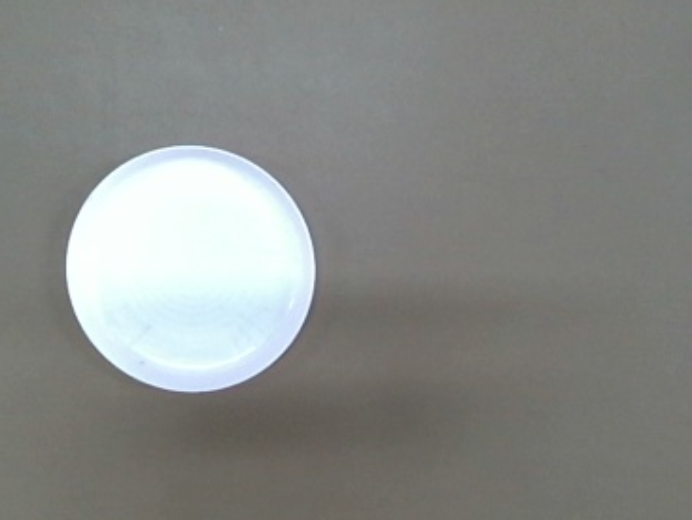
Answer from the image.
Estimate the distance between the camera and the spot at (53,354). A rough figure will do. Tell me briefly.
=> It's roughly 548 mm from the lens.
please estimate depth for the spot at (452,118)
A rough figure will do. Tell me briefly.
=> That's 563 mm.
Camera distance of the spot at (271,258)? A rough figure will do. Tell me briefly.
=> The depth is 552 mm.
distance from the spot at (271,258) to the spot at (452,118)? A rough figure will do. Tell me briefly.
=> 172 mm
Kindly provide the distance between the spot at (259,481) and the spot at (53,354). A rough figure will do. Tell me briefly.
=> The distance is about 191 mm.
